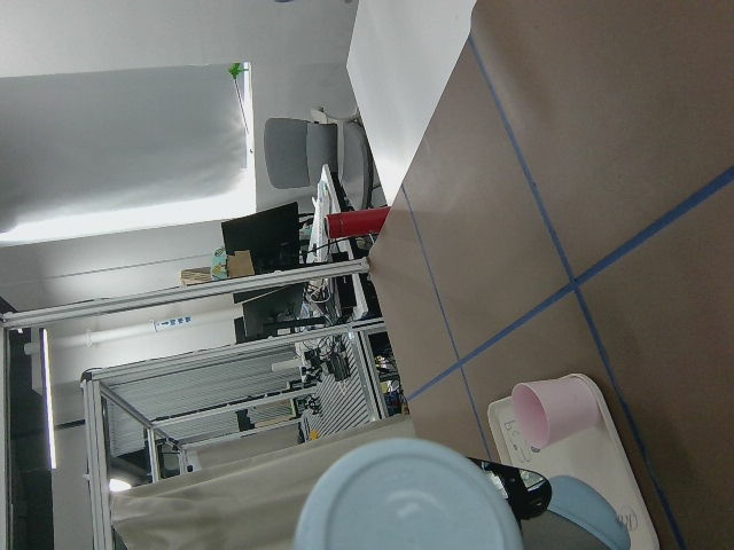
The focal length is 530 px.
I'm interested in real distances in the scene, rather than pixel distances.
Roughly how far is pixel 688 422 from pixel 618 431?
108 mm

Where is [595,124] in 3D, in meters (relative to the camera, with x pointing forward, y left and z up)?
(0.561, -0.240, 0.158)

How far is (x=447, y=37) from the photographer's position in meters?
1.05

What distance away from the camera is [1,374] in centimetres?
118.6

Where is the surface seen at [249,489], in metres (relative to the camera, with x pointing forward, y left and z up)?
(1.741, 0.391, -0.712)

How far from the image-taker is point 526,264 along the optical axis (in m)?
0.73

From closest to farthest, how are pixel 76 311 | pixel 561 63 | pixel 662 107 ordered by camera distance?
pixel 662 107, pixel 561 63, pixel 76 311

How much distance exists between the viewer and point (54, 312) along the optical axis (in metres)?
1.27

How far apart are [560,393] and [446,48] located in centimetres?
74.8

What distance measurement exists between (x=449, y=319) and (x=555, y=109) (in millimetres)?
490

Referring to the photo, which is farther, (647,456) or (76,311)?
(76,311)

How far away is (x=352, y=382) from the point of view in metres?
2.11

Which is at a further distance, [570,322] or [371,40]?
[371,40]

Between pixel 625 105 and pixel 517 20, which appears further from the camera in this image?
pixel 517 20

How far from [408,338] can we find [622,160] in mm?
795

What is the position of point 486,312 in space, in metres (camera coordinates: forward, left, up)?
(0.867, -0.194, -0.064)

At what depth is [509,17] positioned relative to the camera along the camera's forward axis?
67.2 cm

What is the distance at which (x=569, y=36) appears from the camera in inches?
22.69

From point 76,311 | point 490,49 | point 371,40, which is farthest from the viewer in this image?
point 371,40

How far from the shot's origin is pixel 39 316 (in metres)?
1.26

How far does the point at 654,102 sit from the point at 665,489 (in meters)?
0.39

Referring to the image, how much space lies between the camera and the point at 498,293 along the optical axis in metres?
0.82

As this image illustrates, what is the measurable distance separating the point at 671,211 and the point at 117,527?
174.2 cm
